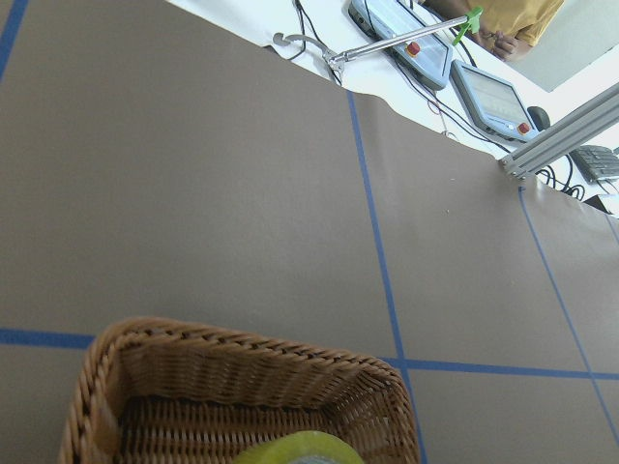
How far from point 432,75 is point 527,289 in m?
0.597

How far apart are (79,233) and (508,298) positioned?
0.566 meters

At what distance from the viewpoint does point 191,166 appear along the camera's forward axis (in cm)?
43.8

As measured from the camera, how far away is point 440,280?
58.1 centimetres

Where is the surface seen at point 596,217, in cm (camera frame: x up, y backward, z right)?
(3.9, -102.7, 65.7)

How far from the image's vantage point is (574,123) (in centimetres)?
75.4

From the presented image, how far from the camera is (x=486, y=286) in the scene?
637mm

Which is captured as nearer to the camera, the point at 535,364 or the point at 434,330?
the point at 434,330

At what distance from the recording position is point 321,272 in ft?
1.545

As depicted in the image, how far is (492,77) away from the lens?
129.2 centimetres

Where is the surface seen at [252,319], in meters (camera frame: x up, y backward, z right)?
(-0.076, -0.400, -0.050)

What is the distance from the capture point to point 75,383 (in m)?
0.302

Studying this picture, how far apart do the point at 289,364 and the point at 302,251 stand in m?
0.164

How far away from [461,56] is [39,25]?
3.823ft

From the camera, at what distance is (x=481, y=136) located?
3.675 feet

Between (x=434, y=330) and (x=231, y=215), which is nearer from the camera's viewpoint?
(x=231, y=215)

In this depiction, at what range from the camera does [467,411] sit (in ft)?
1.631

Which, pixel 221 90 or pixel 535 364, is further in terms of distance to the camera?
pixel 535 364

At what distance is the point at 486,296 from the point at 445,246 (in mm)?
89

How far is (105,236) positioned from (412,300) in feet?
1.122

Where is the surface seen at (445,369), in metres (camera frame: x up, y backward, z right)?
(-0.154, -0.509, 0.154)

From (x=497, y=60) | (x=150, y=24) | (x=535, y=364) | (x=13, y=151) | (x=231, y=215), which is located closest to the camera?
(x=13, y=151)

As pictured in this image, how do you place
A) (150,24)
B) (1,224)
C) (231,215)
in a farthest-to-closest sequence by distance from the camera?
1. (150,24)
2. (231,215)
3. (1,224)
